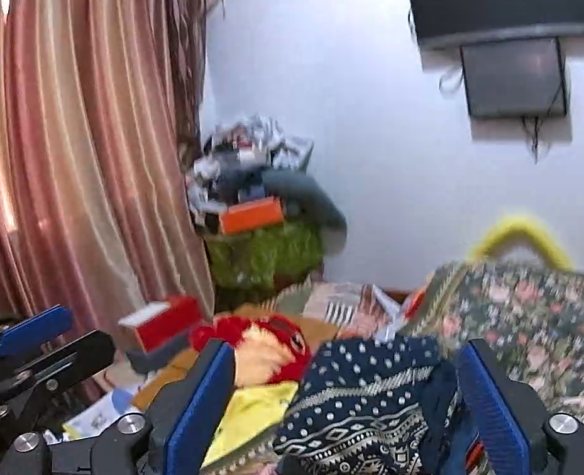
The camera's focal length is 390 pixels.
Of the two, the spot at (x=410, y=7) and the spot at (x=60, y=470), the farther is the spot at (x=410, y=7).
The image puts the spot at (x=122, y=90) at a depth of 1.73 metres.
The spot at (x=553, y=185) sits 1.27 metres from the camera.
